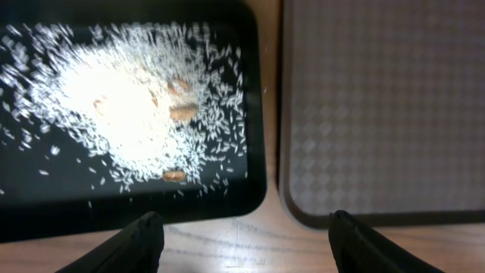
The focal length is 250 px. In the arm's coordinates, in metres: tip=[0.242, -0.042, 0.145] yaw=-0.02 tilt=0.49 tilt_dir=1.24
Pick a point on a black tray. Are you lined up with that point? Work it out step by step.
Black tray: at (56, 214)
Where the gripper would land: (218, 171)
Offset right in the picture ≈ -0.145 m
Offset up in the picture ≈ -0.037 m
Picture right, in the arm's axes = (cos(yaw), sin(yaw)) = (cos(-0.02), sin(-0.02)) = (1.000, -0.020)
Picture up, in the arm's axes = (-sin(yaw), cos(yaw)) = (0.020, 1.000)
Move = offset right * picture right + offset up * picture up = -0.145 * (1.000, -0.020) + (-0.037) * (0.020, 1.000) = (-0.146, -0.034) m
New position = tip + move = (0.242, -0.042) + (-0.146, -0.034) = (0.096, -0.076) m
Length of the move = sqrt((-0.146)^2 + (-0.034)^2) = 0.150 m
Lined up (within 0.02 m)? 0.150 >= 0.02, so no
